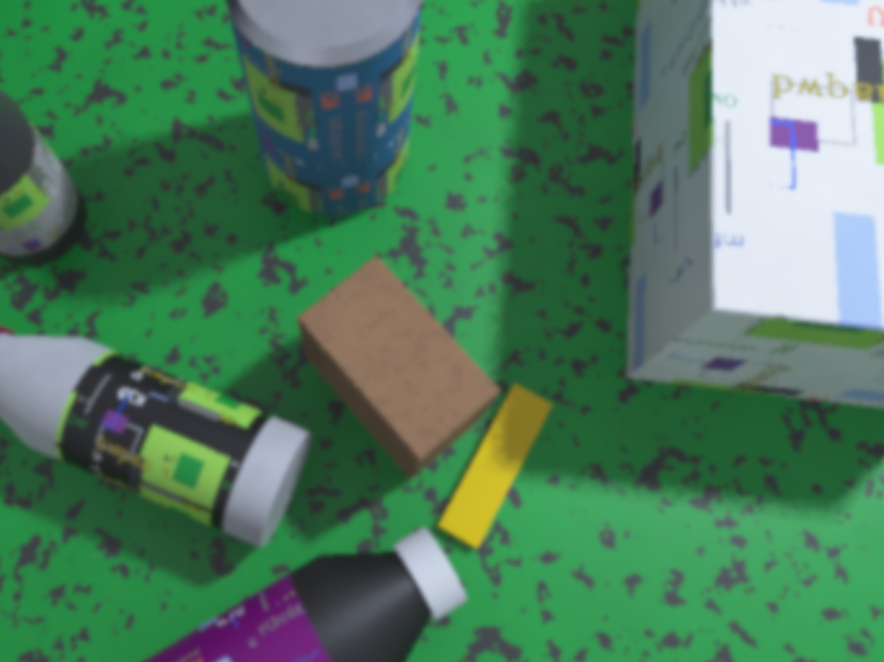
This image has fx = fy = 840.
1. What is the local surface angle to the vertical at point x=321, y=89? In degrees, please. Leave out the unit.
0
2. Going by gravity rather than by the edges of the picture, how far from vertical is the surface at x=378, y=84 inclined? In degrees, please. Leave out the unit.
0
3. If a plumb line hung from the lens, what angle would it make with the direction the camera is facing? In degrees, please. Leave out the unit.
18
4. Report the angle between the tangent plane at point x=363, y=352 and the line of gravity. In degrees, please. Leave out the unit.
90
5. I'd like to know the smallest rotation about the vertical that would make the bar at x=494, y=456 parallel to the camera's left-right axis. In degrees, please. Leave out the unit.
61
